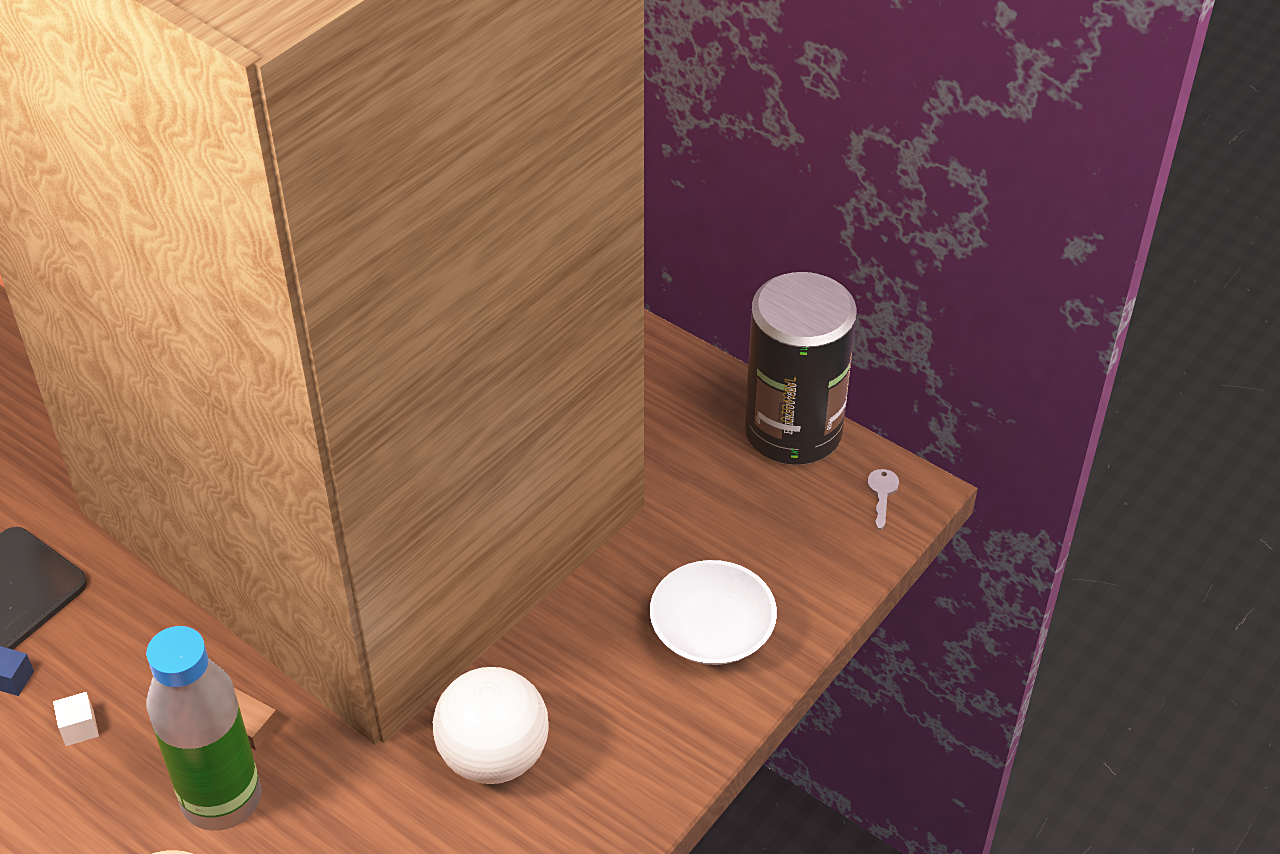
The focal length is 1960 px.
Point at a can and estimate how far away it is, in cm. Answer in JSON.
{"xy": [799, 367], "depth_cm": 123.0}
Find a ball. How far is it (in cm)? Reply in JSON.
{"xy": [490, 725], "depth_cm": 110.0}
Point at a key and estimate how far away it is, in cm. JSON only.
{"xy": [882, 491], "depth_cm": 128.7}
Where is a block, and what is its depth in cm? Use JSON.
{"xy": [75, 719], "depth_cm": 115.2}
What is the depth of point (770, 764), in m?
2.075
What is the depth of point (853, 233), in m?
1.478
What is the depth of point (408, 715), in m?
1.170
